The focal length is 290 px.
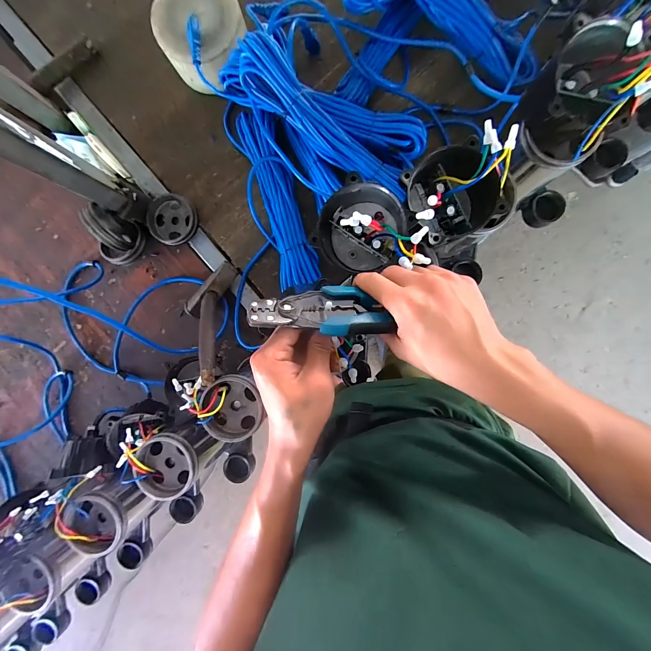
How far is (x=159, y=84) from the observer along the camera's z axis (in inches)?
22.39

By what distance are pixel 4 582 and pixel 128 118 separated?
79.8 cm

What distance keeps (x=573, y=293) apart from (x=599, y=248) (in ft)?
0.77

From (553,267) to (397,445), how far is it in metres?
1.49

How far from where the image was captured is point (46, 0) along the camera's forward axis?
1.930 ft

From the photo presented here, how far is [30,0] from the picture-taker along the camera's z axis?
591 mm

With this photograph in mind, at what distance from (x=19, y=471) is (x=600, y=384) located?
6.646ft

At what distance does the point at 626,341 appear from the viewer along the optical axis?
4.389ft

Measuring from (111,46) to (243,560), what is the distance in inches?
35.47

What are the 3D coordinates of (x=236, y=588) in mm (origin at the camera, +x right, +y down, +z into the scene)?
(-80, 236, 259)

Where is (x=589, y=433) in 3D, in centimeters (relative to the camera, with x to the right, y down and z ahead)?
(19.4, 8.0, 21.3)

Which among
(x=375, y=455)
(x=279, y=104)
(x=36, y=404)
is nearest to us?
(x=375, y=455)

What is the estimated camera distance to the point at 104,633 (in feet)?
5.08

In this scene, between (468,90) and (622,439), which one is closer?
(622,439)

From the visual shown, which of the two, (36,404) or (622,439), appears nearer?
(622,439)

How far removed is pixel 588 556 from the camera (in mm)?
195

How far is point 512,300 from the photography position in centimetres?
138.4

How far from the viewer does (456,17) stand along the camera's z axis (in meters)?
0.47

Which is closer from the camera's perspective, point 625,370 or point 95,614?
point 625,370

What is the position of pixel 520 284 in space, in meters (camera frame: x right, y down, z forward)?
(0.934, -0.195, 1.386)

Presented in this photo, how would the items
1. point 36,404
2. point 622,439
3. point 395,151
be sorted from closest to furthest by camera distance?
point 622,439 → point 395,151 → point 36,404

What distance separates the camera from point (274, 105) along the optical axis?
45.5 centimetres

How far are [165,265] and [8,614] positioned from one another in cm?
63.4
